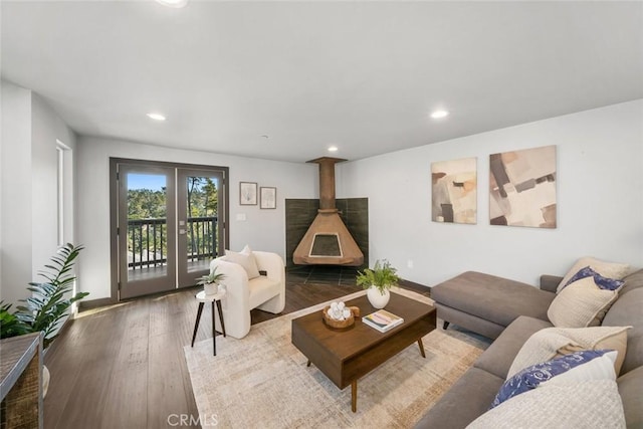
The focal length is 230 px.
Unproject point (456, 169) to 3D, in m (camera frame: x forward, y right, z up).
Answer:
(3.27, 1.91, 0.64)

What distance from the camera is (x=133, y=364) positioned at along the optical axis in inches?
77.9

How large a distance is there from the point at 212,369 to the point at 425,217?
3346mm

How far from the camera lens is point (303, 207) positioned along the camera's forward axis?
204 inches

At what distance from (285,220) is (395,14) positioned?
162 inches

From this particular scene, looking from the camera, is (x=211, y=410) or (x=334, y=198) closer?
(x=211, y=410)

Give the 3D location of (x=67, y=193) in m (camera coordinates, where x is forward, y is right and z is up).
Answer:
(2.80, -3.08, 0.26)

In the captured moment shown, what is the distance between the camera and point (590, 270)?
6.21 ft

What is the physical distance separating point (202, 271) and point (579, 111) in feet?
17.3

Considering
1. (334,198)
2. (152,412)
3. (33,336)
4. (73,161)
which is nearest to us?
(33,336)

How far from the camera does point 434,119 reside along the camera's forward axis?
254 centimetres

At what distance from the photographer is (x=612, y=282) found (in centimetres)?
163

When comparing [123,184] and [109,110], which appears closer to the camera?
[109,110]

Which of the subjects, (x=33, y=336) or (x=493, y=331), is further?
(x=493, y=331)

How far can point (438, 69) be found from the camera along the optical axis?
5.22 feet

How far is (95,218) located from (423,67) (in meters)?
4.22

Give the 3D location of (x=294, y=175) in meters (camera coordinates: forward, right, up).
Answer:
(5.01, -0.58, 0.85)

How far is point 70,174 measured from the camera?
2822 millimetres

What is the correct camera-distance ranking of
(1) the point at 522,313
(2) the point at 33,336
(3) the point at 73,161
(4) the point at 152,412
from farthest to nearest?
(3) the point at 73,161 → (1) the point at 522,313 → (4) the point at 152,412 → (2) the point at 33,336

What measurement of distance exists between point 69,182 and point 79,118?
91 cm

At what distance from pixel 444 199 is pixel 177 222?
414 centimetres

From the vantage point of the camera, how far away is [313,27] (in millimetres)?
1212

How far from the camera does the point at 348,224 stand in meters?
5.06
